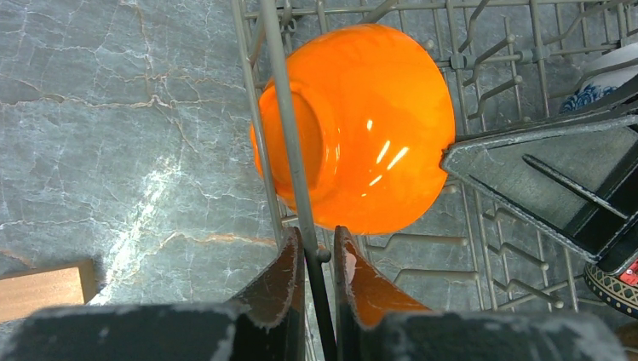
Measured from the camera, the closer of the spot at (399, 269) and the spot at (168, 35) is the spot at (168, 35).
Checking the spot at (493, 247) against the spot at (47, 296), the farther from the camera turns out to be the spot at (493, 247).
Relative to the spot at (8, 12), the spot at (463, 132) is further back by 8.7 centimeters.
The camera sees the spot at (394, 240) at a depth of 30.2 centimeters.
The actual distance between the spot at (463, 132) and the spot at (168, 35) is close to 24.8 centimeters.
